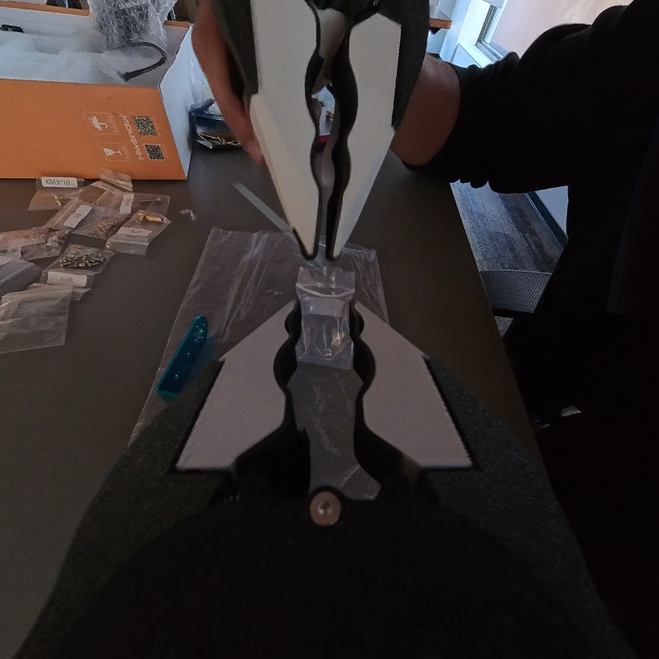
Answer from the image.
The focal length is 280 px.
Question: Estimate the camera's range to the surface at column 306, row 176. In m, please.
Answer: Roughly 0.116 m.

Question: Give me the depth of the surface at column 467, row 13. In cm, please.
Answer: Somewhere near 350.8 cm.

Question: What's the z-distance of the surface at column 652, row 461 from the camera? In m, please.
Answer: 0.182 m or so.

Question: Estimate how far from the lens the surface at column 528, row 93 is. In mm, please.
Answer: I'd say 273 mm.

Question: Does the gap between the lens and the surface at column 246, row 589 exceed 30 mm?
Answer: yes

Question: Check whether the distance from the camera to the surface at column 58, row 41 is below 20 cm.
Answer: no

